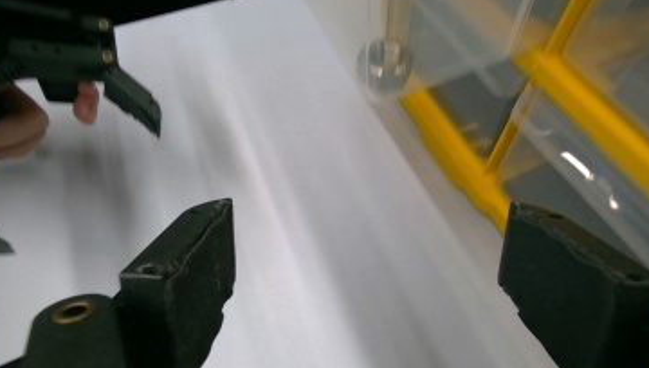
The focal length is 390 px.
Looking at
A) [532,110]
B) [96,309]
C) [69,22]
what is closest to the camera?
[96,309]

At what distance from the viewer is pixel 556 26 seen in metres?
0.170

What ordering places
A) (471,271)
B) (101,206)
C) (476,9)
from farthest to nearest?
(101,206) → (471,271) → (476,9)

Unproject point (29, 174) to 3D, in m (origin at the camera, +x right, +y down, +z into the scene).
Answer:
(-0.230, -0.008, 0.308)

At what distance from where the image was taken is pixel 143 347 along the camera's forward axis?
0.067 metres

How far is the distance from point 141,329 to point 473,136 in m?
0.249

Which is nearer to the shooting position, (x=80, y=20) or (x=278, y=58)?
(x=80, y=20)

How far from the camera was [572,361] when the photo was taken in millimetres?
74

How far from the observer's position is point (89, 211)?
288mm

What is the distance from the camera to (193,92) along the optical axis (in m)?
0.351

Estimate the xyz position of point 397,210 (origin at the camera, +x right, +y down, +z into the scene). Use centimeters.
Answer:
(5.2, 1.9, 27.9)

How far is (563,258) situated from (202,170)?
0.270 meters

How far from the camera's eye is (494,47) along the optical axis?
0.550 feet

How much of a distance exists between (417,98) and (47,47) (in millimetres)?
238

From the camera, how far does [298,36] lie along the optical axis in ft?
1.276

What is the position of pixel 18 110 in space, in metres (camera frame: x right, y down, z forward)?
(-0.189, -0.045, 0.244)

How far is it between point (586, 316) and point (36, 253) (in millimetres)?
320

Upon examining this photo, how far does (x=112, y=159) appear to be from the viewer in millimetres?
314

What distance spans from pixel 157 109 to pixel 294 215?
0.113 meters

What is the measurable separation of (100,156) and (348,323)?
0.237 meters

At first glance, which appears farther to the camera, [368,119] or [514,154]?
[368,119]

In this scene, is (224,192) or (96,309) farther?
(224,192)

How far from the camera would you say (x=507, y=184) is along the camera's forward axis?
0.248 metres
